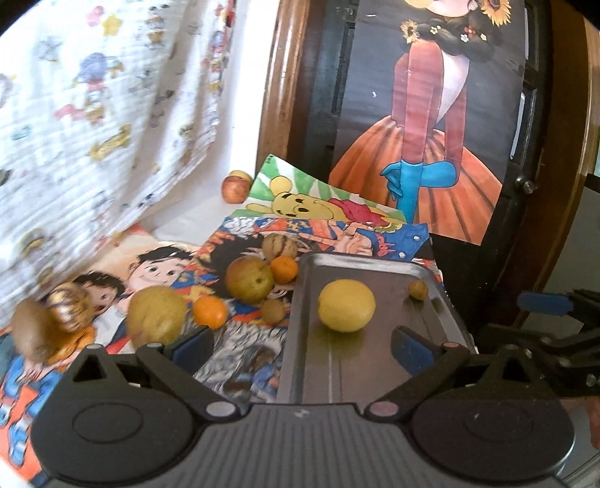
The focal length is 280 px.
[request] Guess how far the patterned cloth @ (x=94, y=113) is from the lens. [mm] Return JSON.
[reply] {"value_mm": 204}
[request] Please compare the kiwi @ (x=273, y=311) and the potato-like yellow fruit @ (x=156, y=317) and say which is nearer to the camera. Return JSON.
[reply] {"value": "potato-like yellow fruit"}
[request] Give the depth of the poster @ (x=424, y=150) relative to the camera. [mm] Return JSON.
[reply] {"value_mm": 768}
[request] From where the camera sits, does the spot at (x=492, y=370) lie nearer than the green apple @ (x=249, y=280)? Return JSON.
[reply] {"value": true}
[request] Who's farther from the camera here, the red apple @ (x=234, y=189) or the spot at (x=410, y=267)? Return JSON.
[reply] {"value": "red apple @ (x=234, y=189)"}
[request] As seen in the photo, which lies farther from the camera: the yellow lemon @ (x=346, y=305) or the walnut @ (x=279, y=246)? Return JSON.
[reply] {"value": "walnut"}
